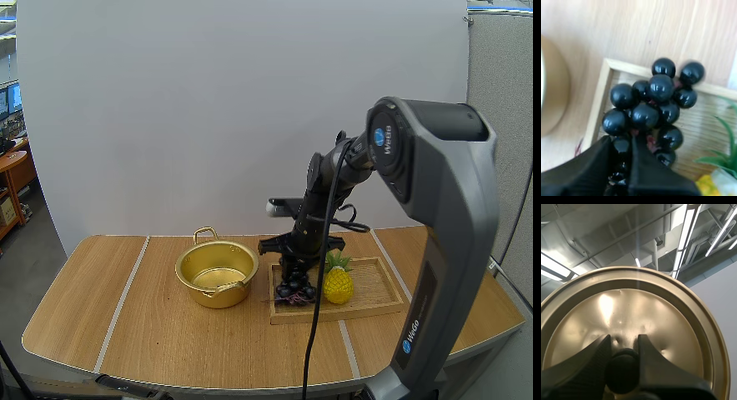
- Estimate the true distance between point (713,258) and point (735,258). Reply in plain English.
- approx 0.5 m
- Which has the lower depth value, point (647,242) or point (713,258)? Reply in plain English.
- Looks like point (647,242).
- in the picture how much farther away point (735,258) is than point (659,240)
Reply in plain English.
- Looks like 1.3 m.
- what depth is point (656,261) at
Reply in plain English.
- Depth: 2.8 m.
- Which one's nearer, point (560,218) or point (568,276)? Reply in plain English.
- Point (560,218) is in front.
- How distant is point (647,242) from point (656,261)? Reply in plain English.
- Roughly 0.8 m.
